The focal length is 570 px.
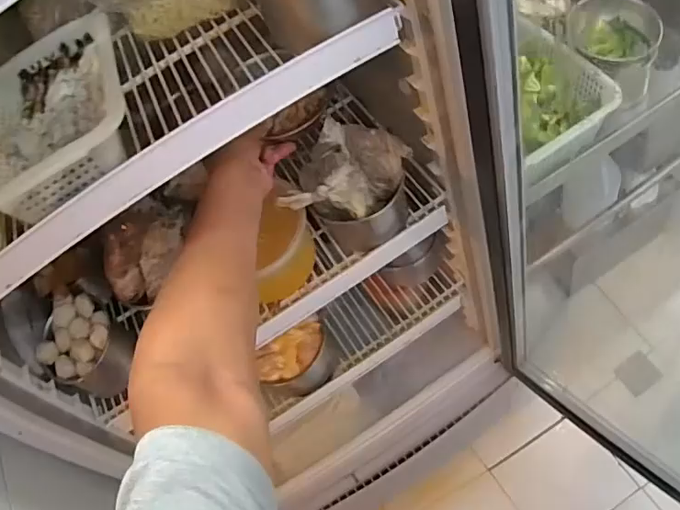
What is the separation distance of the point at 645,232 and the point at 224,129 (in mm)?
1401

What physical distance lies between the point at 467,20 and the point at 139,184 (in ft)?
0.980

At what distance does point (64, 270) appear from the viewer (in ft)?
2.214

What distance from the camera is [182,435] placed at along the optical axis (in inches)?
12.14

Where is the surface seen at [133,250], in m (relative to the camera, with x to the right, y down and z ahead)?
(-0.243, 0.002, 0.632)

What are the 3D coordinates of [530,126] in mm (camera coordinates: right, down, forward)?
(298, -200, 835)

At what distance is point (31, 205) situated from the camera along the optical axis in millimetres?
414

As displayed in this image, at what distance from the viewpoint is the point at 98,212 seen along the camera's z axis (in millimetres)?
440

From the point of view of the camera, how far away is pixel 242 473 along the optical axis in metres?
0.301

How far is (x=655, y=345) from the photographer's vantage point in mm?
1407

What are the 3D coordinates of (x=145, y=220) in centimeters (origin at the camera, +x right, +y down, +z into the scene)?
(-23.5, -3.5, 65.3)

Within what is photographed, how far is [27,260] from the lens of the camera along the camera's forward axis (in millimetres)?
441

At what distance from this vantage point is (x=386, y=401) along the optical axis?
44.59 inches

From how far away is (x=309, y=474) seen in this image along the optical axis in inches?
43.64

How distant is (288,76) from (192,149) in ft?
0.330

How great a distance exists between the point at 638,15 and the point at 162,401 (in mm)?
982
